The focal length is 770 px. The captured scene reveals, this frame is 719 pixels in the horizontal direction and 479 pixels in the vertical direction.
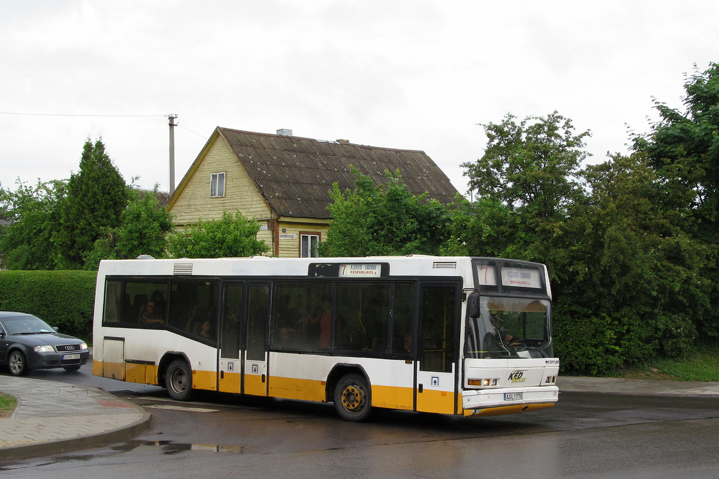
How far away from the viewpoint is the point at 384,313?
477 inches

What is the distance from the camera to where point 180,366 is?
592 inches

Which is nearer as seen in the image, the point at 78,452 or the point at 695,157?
the point at 78,452

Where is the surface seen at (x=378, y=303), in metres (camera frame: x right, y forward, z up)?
(0.30, 12.25, -1.02)

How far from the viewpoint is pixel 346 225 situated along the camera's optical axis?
76.9ft

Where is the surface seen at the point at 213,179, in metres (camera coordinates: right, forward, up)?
(-6.91, 36.25, 2.82)

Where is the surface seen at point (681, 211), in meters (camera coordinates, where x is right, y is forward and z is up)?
(8.84, 21.00, 0.78)

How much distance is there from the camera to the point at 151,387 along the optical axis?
18016 mm

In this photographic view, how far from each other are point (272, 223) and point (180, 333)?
1790 cm

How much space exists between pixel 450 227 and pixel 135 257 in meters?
14.4

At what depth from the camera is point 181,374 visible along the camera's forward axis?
598 inches

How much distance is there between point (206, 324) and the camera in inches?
573

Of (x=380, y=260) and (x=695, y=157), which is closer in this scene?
(x=380, y=260)

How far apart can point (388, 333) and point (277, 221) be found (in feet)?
69.3

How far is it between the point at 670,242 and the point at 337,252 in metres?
9.45

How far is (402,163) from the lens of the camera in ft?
136

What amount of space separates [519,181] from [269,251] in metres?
14.7

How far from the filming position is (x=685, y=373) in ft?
64.5

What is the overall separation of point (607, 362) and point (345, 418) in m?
10.00

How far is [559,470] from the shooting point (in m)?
8.40

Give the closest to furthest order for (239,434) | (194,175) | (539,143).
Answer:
1. (239,434)
2. (539,143)
3. (194,175)

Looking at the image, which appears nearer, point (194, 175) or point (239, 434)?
point (239, 434)

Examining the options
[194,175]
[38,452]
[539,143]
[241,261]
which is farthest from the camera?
[194,175]
